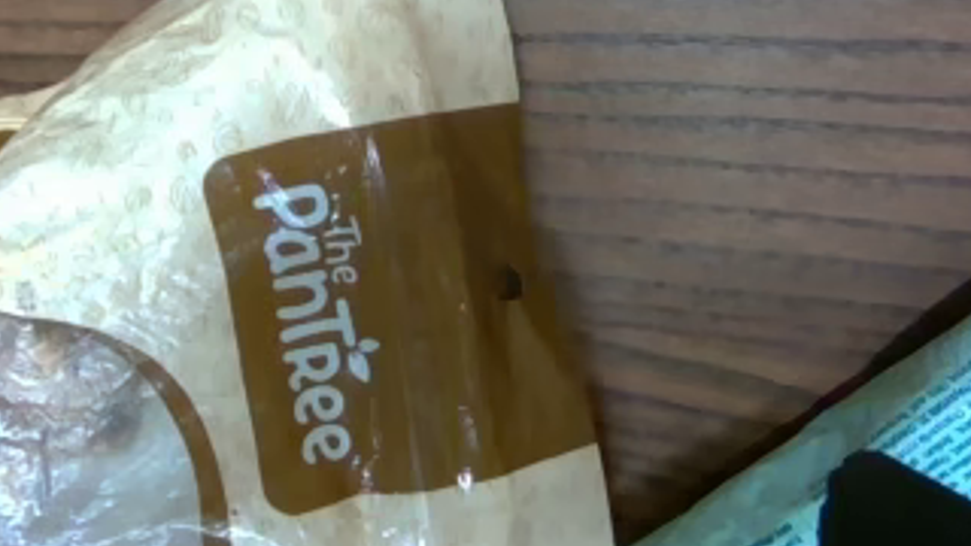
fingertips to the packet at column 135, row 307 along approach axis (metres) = 0.083
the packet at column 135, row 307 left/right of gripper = left
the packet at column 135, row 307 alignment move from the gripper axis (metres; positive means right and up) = -0.041, -0.035
